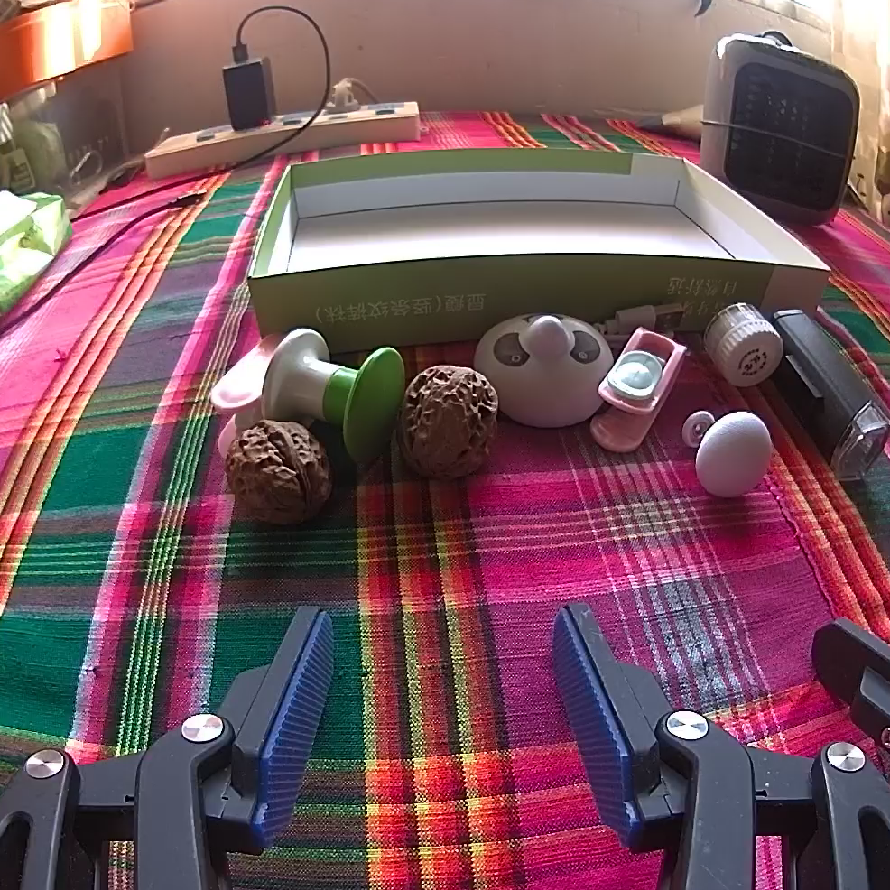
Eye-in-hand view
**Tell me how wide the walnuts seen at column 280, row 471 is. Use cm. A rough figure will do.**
3 centimeters

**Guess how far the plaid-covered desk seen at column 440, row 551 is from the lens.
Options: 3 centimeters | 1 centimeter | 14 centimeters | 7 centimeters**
14 centimeters

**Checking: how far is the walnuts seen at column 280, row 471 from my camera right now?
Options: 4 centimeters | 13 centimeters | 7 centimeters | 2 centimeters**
13 centimeters

